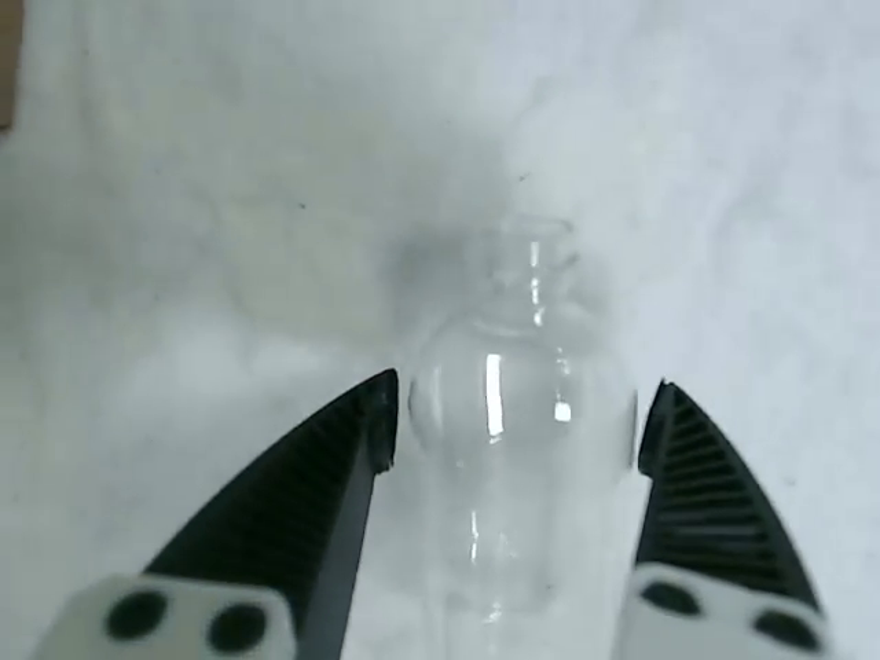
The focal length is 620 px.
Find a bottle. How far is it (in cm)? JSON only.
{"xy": [524, 395], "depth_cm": 13.3}
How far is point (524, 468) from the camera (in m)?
0.14
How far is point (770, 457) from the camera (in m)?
0.14
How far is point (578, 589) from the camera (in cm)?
15.4
